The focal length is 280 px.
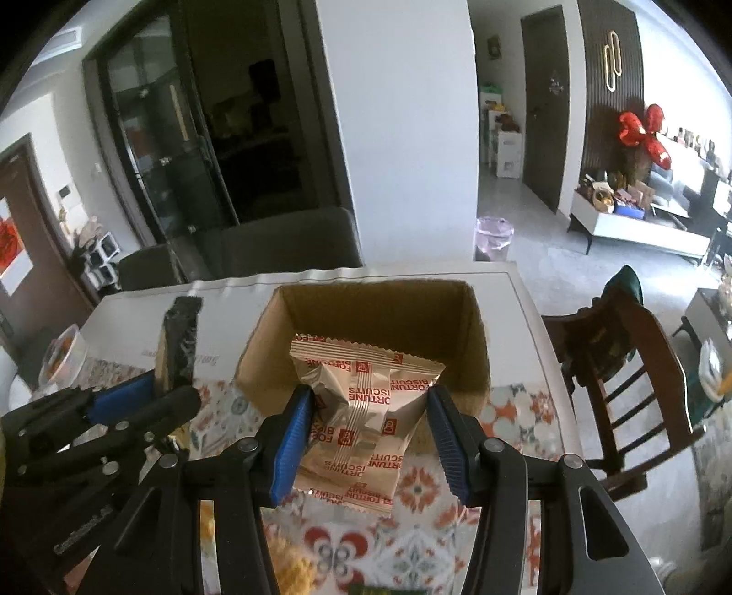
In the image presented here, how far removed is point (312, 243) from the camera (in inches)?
24.27

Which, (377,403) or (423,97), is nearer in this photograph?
(377,403)

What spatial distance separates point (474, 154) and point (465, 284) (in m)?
1.06

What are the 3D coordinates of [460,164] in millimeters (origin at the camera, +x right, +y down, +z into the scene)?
(402, -672, 1086)

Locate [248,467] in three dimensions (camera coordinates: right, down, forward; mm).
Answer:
(-33, 41, 63)

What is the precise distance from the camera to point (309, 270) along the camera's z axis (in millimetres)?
614

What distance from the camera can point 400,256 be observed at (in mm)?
1468

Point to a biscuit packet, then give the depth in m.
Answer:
(361, 412), 0.101 m

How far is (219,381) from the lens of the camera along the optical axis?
0.43 m

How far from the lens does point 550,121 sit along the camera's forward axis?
1805 millimetres

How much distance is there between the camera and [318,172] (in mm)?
1323

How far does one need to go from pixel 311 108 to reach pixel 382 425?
1418 millimetres

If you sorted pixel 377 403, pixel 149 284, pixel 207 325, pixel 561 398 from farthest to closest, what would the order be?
pixel 149 284 > pixel 207 325 > pixel 561 398 > pixel 377 403

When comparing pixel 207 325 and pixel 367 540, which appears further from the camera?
pixel 207 325

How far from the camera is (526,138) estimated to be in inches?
93.52

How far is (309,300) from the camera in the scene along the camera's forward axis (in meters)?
0.35

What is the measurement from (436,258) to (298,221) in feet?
3.32

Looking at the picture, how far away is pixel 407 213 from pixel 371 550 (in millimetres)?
1308
